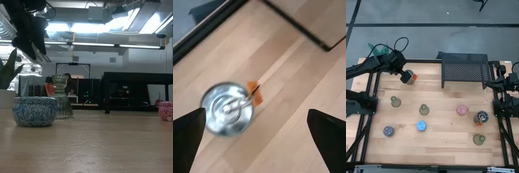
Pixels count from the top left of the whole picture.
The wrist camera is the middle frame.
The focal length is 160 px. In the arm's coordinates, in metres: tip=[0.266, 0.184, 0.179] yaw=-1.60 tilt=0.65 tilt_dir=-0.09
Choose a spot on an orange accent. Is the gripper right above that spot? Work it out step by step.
Orange accent: at (257, 98)
Where the gripper would land: (246, 124)
Offset right in the picture ≈ 0.017 m
Offset up in the picture ≈ 0.038 m
Picture right, in the arm's axes = (cos(yaw), sin(yaw)) = (cos(-1.60), sin(-1.60)) = (-0.029, -1.000)
Picture up, in the arm's axes = (-sin(yaw), cos(yaw)) = (1.000, -0.029)
Move = offset right · picture right + offset up · picture up = 0.017 · (-0.029, -1.000) + 0.038 · (1.000, -0.029) = (0.038, -0.018) m
Goal = tip + move = (0.266, 0.184) + (0.038, -0.018) = (0.304, 0.166) m
Distance to move = √(0.038² + (-0.018)²) = 0.042 m
Lined up (within 0.02 m)? 0.042 ≥ 0.02, so no
